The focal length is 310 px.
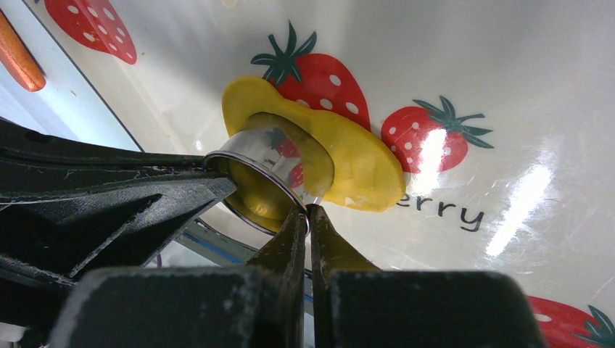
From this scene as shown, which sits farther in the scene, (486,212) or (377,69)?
(486,212)

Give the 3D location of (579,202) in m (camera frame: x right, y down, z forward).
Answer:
(0.092, 0.009, 0.105)

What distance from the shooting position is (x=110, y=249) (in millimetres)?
148

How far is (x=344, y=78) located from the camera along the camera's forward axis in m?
0.12

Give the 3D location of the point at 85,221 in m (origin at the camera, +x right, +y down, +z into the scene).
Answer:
(-0.097, 0.020, 0.134)

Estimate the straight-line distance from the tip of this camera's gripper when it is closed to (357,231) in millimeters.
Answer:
56

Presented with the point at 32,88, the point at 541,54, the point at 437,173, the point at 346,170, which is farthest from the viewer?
the point at 32,88

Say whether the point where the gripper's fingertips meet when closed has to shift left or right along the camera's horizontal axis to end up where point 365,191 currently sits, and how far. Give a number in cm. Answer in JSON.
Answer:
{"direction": "right", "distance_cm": 2.7}

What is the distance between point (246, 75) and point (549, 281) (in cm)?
16.6

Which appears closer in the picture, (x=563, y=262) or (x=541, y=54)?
(x=541, y=54)

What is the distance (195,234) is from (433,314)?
1.339 feet

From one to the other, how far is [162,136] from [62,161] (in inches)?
4.33

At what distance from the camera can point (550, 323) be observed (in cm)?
16.1

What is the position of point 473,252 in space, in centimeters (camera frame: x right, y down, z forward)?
(8.0, 3.8, 15.2)

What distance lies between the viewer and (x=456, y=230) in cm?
14.7

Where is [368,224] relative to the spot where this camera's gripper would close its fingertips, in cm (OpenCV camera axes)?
(3.4, 1.1, 3.1)

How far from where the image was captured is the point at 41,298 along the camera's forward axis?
134mm

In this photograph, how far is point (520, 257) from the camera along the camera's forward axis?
138mm

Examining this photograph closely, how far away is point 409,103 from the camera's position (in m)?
0.11

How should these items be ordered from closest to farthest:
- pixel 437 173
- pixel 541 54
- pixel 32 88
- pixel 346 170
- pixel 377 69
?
pixel 541 54 < pixel 377 69 < pixel 437 173 < pixel 346 170 < pixel 32 88

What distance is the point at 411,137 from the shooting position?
4.76 inches

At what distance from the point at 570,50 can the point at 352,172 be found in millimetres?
88

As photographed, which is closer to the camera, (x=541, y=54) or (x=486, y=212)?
(x=541, y=54)

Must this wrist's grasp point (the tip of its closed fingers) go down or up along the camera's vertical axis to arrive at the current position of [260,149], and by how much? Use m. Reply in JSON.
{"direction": "up", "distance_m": 0.028}

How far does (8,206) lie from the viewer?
11.4 centimetres

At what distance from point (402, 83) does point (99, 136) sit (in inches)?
12.88

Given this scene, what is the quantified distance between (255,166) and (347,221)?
8.3cm
